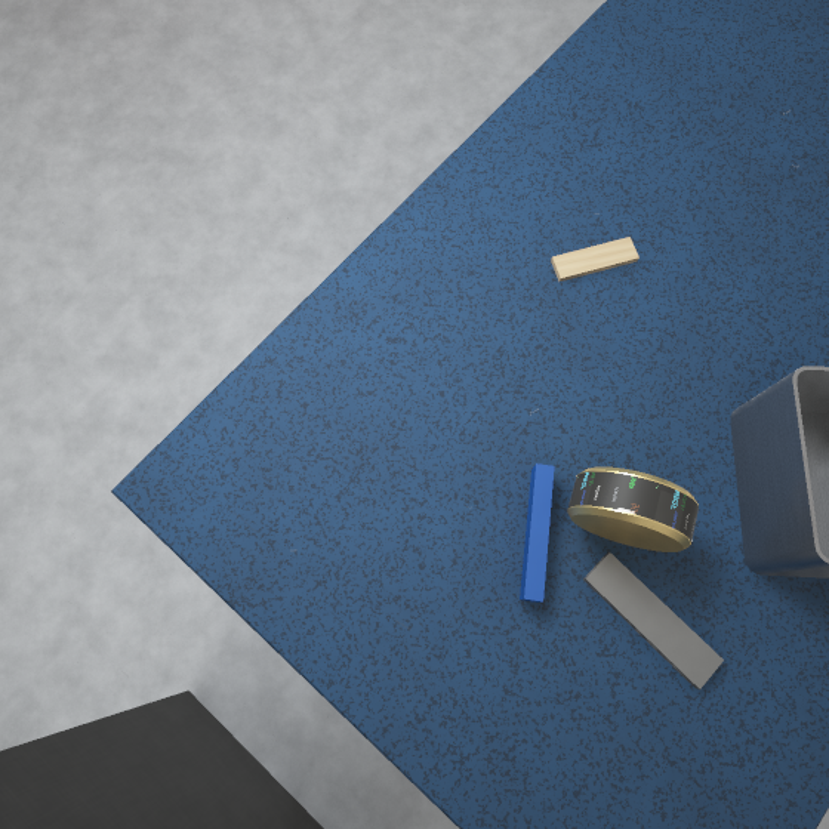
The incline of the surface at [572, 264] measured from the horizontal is 0°.
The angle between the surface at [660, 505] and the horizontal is 9°.
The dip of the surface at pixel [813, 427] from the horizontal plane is 0°.
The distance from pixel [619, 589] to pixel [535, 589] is 0.07 meters.
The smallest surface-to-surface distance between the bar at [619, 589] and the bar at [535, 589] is 0.03 meters.
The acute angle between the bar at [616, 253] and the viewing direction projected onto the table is 74°.
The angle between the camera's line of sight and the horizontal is 73°.
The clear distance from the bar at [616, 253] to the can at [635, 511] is 0.18 meters.
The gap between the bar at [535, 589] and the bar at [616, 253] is 0.17 meters.
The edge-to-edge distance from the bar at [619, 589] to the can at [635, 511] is 0.01 meters.
